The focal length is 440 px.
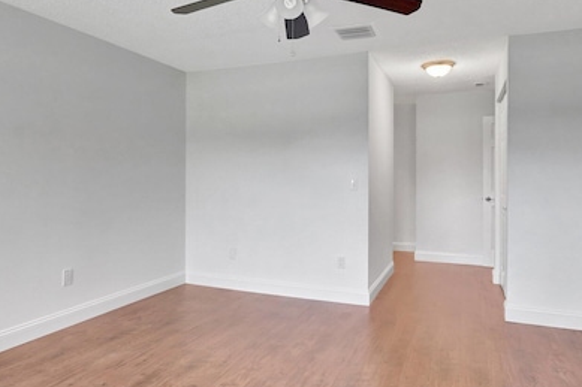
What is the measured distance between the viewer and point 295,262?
15.0 ft

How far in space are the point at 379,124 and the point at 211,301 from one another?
255 centimetres

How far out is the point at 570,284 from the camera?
11.9 feet

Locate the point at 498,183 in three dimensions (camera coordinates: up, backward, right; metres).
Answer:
(0.13, -5.04, 2.38)

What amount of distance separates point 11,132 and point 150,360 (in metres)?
1.91

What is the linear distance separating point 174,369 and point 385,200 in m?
3.12

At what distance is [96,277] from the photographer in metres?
3.88

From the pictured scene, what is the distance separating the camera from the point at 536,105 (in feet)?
12.0

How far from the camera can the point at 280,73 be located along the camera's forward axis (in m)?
4.58

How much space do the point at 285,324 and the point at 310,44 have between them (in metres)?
2.50

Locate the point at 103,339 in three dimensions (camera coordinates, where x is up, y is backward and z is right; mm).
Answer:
(-1111, -3356, -1426)

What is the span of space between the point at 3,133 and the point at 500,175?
4767mm

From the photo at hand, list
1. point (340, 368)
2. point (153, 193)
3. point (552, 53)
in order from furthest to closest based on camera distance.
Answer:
point (153, 193) > point (552, 53) > point (340, 368)

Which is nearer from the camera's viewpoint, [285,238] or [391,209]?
[285,238]

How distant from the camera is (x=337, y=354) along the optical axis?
3136mm

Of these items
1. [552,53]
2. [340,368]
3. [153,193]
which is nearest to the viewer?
[340,368]

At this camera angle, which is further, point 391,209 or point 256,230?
point 391,209

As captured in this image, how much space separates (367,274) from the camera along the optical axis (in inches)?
169

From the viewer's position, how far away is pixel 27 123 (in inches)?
127

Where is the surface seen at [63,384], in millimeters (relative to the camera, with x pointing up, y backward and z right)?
(-1148, -2658, -1369)

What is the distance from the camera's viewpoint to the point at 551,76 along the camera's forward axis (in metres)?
3.61

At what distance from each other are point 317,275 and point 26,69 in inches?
123

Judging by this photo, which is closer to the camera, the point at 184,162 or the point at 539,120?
the point at 539,120
